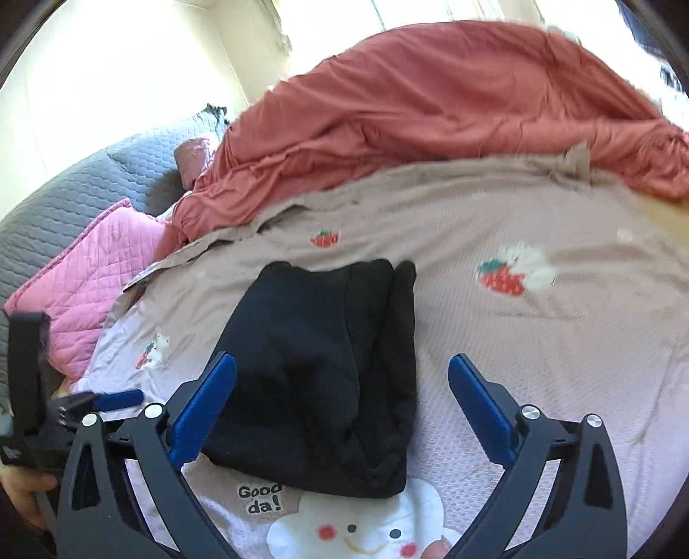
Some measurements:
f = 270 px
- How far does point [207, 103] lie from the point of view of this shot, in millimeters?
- Point [207, 103] sits 1523 millimeters from the camera.
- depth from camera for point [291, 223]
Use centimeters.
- The estimated depth of point [291, 223] from the camera is 54.9 centimeters.
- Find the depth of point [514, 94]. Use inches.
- Looking through the camera, point [514, 94] is about 16.1 inches away.
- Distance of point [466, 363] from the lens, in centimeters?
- Point [466, 363] appears at a camera distance of 9.5 centimeters.
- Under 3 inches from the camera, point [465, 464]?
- no
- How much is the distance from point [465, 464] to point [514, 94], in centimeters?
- The distance from point [465, 464] to point [514, 94] is 72.0 centimeters.
